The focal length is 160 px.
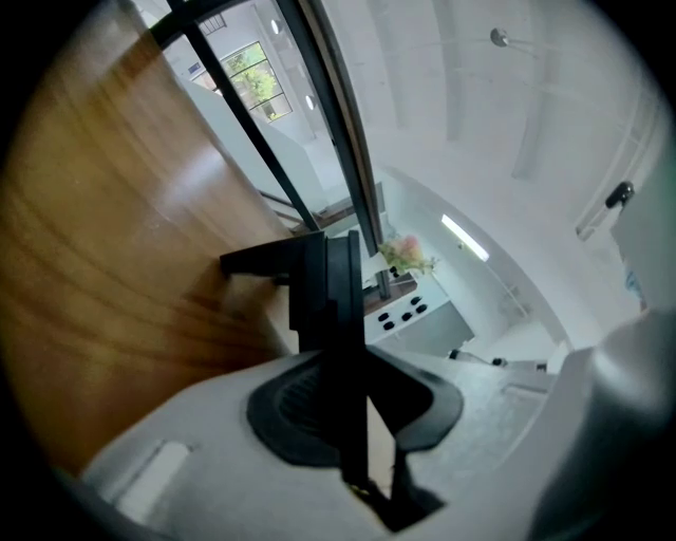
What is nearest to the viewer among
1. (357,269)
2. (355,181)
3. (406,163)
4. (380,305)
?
(357,269)

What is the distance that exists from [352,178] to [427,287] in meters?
3.589

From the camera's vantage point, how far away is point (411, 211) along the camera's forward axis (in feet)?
12.838

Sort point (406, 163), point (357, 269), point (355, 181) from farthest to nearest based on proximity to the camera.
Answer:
point (406, 163) → point (355, 181) → point (357, 269)

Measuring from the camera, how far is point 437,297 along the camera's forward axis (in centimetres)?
322.5

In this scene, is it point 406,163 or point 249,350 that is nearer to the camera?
point 249,350

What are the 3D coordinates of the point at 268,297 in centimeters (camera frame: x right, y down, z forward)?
(-9.2, 3.4, 18.9)

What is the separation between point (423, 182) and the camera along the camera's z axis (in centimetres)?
205.7

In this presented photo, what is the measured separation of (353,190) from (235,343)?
0.501 metres

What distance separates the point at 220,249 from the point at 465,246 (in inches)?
146.48

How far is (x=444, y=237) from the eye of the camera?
125.44 inches

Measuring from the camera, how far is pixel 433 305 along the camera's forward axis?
10.400 ft

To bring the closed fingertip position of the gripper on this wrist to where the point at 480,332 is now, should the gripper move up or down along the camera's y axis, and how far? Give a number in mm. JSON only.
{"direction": "down", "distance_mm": 1255}

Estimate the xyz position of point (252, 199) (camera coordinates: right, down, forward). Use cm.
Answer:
(-17.2, -13.7, 27.1)

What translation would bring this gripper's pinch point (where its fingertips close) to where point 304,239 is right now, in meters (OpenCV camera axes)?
(-0.037, -0.077, 0.009)

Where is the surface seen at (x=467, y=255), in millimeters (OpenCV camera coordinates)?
(2524, -303, 2747)

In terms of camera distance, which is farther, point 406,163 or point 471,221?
point 406,163

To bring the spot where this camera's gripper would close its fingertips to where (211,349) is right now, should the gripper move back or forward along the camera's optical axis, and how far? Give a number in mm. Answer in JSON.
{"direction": "back", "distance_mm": 26}

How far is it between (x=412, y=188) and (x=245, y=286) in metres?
2.882

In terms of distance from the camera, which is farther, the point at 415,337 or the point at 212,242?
the point at 415,337

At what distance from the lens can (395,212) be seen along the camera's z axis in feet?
13.644

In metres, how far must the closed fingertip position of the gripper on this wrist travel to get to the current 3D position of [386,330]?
3.463

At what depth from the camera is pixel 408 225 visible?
403.4cm

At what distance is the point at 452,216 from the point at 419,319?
2.201m

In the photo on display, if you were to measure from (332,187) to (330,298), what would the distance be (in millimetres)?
3642

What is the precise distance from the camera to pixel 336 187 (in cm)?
326.0

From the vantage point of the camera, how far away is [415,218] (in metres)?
3.811
